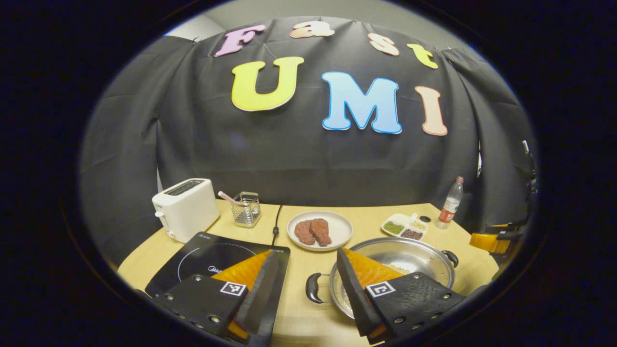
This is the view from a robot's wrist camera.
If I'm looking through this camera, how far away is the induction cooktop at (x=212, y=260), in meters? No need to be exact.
0.25m
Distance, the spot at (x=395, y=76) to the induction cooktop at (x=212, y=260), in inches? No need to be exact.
42in
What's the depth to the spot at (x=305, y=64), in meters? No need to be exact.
0.53m
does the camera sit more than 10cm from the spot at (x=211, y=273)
Yes
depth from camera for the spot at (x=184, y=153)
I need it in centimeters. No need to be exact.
64cm
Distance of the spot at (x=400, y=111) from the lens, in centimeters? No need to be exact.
58cm
